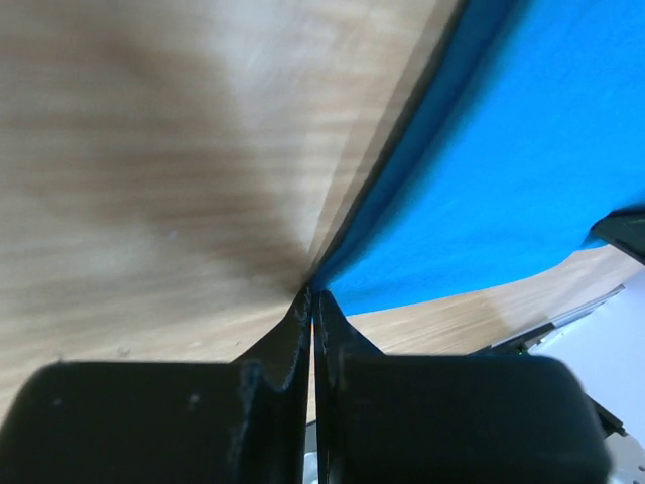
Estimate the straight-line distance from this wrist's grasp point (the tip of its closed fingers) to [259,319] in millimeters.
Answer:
24

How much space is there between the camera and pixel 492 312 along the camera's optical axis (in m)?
0.338

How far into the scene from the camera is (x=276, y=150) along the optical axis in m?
0.090

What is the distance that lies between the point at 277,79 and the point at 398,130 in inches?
1.57

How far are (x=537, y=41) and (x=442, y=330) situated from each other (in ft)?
0.796

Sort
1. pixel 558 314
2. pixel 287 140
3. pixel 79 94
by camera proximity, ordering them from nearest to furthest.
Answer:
pixel 79 94 < pixel 287 140 < pixel 558 314

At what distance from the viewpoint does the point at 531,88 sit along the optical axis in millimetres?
106

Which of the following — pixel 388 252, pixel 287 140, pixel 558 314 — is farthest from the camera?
pixel 558 314

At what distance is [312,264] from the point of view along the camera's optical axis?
13.7 centimetres

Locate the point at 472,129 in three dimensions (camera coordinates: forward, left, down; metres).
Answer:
(0.109, -0.041, -0.032)

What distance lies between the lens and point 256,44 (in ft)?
0.228

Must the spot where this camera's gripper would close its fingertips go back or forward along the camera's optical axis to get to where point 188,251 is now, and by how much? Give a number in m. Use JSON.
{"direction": "back", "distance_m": 0.046}

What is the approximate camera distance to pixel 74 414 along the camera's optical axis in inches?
1.21

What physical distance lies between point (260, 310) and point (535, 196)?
124 millimetres

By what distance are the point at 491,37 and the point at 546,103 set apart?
3.8 cm

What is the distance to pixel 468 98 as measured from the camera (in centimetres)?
10.0

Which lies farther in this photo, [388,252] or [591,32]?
[388,252]

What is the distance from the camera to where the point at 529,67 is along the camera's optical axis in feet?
0.324

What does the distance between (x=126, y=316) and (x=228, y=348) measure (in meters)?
0.054

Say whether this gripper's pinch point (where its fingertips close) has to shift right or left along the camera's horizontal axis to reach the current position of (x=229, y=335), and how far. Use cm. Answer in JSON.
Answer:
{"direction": "left", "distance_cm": 3.2}

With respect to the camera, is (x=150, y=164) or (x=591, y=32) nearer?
(x=150, y=164)

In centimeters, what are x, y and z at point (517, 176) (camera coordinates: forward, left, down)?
(14.5, -7.2, -2.5)

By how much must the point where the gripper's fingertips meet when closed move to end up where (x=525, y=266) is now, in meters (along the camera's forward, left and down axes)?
(0.097, -0.130, -0.004)

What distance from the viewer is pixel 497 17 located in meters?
0.087

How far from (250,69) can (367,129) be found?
3.6cm

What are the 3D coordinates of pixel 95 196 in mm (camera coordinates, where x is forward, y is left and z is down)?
(78, 45, -10)

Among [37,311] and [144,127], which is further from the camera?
[37,311]
